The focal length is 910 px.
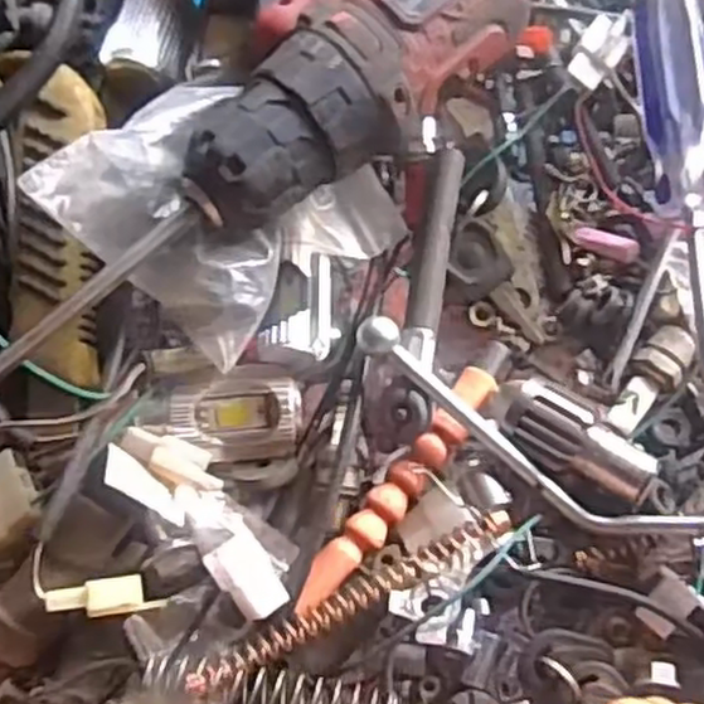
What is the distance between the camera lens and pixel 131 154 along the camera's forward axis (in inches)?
12.92

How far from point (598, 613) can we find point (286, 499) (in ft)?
0.41

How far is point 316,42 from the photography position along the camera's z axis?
12.63 inches

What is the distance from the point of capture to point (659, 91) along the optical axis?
34.8cm

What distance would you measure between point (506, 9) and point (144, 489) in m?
0.21

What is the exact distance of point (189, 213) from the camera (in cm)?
32.2

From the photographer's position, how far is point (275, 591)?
30.6cm

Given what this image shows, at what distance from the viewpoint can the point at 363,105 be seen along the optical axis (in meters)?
0.32

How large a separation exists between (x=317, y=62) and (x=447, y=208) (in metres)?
0.08

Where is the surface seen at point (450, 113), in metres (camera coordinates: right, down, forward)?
(0.042, -0.097, 0.389)

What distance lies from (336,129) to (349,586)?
0.16 meters

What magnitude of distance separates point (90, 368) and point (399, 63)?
154 mm

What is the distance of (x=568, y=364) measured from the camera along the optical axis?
0.36 m

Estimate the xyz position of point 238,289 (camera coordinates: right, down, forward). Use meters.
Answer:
(-0.039, -0.021, 0.330)

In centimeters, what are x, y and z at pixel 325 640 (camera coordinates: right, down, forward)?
(-0.9, 10.3, 31.6)

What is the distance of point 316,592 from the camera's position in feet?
1.04

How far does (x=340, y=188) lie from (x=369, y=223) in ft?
0.06

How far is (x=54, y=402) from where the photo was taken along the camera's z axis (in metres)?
0.34
